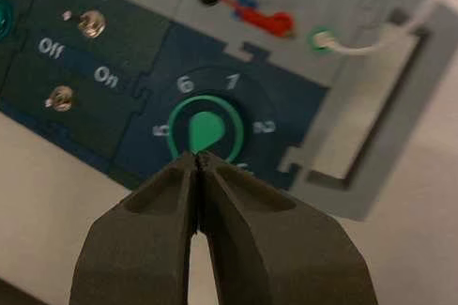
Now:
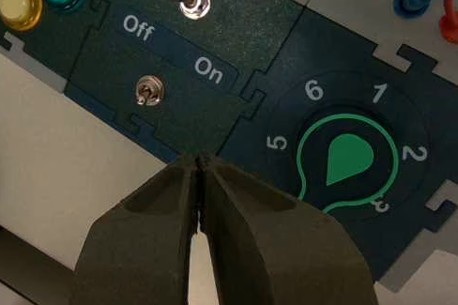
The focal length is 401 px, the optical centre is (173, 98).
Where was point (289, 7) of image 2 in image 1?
[161, 21]
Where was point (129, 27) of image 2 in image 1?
[45, 48]
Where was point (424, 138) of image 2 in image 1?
[271, 114]
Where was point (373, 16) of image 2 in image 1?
[221, 22]
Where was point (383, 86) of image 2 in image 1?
[235, 76]
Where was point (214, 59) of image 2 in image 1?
[110, 67]
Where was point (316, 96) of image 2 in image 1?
[188, 88]
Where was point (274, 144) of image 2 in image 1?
[160, 131]
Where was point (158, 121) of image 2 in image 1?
[70, 124]
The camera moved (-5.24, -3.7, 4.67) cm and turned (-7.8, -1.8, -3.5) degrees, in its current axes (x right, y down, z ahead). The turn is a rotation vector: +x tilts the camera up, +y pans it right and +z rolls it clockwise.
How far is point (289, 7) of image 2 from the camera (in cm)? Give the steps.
Same point in image 1: (161, 21)
Lens distortion: small
Without the rotation = (161, 21) rotated by (7.8, 1.8, 3.5) degrees = (180, -38)
Parallax in x = 180 - 289 = -109 px
Pixels from centre = 180 - 173 = 7 px
Depth = (focal length * move right - pixels from centre * move ahead) / parallax = (401 * (-5.24) - 7 * 4.67) / (-109) = (-2101.24 - 32.69) / (-109) = -2133.93 / (-109) = 19.6 cm
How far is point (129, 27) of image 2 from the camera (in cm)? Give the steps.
Same point in image 1: (45, 48)
Lens distortion: small
Without the rotation = (45, 48) rotated by (7.8, 1.8, 3.5) degrees = (60, -16)
Parallax in x = 60 - 129 = -69 px
Pixels from centre = 60 - 173 = -113 px
Depth = (focal length * move right - pixels from centre * move ahead) / parallax = (401 * (-5.24) - (-113) * 4.67) / (-69) = (-2101.24 - (-527.71)) / (-69) = -1573.53 / (-69) = 22.8 cm
